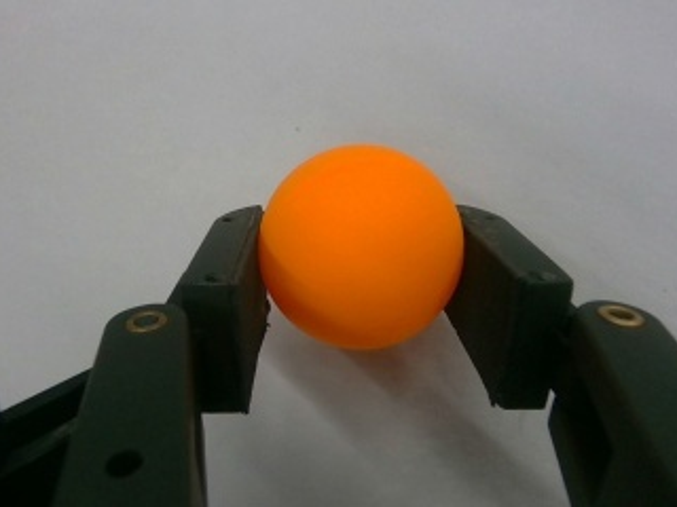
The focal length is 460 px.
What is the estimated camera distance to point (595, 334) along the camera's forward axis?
0.068m

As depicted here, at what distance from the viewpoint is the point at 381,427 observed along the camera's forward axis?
10.8 cm

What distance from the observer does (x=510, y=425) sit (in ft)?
0.348

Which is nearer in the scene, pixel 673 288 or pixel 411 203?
pixel 411 203

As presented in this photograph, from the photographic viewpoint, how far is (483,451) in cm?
10.4

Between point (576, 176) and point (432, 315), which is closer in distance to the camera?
point (432, 315)

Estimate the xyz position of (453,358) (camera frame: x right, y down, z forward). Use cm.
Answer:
(2.8, 2.6, 11.3)

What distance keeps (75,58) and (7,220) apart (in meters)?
0.068

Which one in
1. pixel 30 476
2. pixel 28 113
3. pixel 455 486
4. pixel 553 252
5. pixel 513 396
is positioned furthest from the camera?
pixel 28 113

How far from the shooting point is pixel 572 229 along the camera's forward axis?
0.409 ft

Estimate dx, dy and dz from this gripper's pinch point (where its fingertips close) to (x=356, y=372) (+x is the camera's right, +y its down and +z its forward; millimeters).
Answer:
(-1, 23, 1)

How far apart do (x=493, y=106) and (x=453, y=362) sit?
80mm

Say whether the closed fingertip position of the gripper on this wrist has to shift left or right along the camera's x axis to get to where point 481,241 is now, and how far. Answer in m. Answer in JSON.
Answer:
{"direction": "right", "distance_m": 0.022}

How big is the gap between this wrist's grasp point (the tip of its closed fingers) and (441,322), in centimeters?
2.4

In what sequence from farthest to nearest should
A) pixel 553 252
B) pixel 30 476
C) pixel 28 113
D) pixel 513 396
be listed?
pixel 28 113, pixel 553 252, pixel 513 396, pixel 30 476

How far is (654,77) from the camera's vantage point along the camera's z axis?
0.143 m

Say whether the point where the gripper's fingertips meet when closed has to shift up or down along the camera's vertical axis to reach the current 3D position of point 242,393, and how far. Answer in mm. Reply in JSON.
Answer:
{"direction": "down", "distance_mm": 18}

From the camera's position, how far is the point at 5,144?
15.2 cm

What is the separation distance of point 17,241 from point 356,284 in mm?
115

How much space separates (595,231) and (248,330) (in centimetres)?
9.7

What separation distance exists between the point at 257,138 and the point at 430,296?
0.085 meters

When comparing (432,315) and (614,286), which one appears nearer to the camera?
(432,315)

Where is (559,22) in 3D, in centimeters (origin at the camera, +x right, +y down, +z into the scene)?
(7.3, -7.7, 15.4)

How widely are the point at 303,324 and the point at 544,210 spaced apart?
0.260 feet

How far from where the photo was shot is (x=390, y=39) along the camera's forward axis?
0.514 feet

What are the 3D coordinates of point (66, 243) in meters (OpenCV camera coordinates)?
(-0.081, -0.003, 0.134)

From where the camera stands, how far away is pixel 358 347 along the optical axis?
8.7cm
